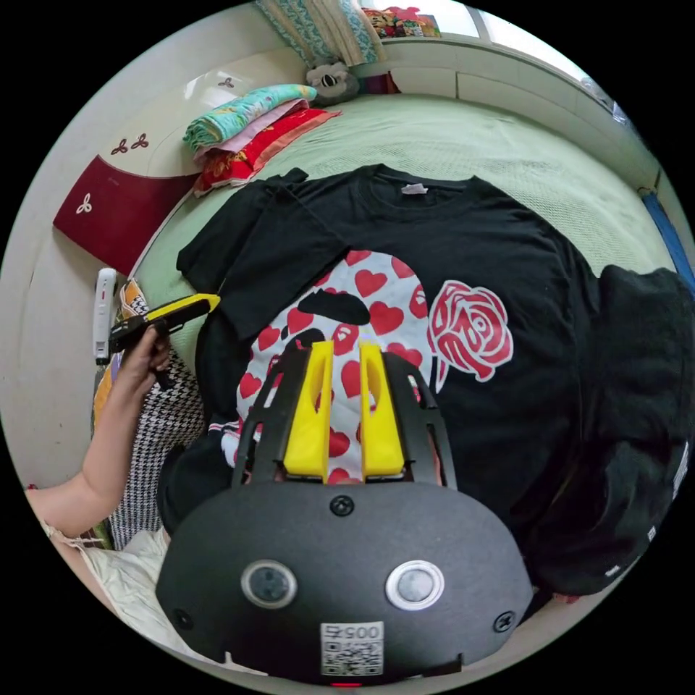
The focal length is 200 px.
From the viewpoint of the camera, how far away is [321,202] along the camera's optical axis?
26.6cm

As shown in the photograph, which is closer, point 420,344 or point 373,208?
point 420,344

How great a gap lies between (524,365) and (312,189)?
1.288 feet

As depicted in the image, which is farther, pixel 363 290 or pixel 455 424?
pixel 363 290

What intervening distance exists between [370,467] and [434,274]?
0.200 metres

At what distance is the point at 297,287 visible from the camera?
241mm

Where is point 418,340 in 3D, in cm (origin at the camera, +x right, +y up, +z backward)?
(6.8, 1.2, -18.9)

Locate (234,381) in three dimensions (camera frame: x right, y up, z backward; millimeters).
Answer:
(-153, -39, -245)

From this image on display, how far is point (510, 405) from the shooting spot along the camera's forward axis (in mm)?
141

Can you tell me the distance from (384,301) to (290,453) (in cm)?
17.8

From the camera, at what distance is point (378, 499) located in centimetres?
4.6

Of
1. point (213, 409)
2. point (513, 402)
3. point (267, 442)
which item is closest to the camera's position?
point (267, 442)

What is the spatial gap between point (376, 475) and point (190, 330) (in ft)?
1.329

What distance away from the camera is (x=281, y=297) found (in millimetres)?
246

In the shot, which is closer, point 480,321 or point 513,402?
point 513,402

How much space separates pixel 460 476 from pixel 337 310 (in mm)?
204

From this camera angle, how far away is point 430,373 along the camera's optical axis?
17.7 cm

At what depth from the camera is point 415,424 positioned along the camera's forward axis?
0.072 metres

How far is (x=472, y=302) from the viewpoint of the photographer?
17.8cm

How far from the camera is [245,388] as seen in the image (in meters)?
0.235

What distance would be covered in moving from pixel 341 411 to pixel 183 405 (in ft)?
2.341

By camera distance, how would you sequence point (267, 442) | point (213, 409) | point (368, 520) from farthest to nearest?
point (213, 409)
point (267, 442)
point (368, 520)

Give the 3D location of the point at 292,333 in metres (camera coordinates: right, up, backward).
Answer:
(-0.066, 0.022, -0.229)
